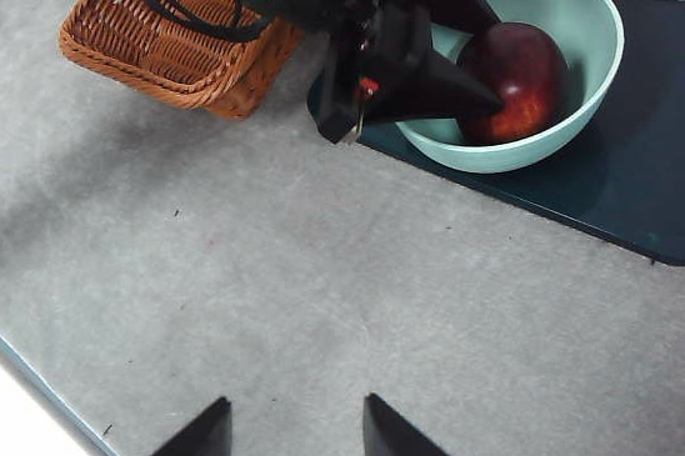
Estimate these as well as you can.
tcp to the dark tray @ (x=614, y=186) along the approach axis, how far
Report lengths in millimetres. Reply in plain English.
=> Counting only the direction the gripper points, the dark tray @ (x=614, y=186) is ahead of the jaw tips by 193 mm.
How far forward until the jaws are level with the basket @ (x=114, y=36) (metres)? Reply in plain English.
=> In the gripper's forward direction, the gap from the tips to the basket @ (x=114, y=36) measures 0.410 m.
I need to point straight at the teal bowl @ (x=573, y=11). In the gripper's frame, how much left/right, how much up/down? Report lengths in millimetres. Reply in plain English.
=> The alignment correction needed for the teal bowl @ (x=573, y=11) in gripper coordinates is 145 mm to the right and 96 mm up.
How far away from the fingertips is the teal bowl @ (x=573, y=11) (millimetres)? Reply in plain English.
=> From the end effector fingertips to the teal bowl @ (x=573, y=11) it is 283 mm.
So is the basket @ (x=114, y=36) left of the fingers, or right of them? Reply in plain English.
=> To line up with the basket @ (x=114, y=36), the gripper must shift left.
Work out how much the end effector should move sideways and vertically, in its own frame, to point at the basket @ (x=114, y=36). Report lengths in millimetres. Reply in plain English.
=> Aligning the claw with the basket @ (x=114, y=36) in the gripper frame takes 150 mm to the left and 90 mm up.
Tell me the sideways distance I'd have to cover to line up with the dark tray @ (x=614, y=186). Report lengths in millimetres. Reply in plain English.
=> Measured left/right from the fingertips, the dark tray @ (x=614, y=186) sits 168 mm to the right.
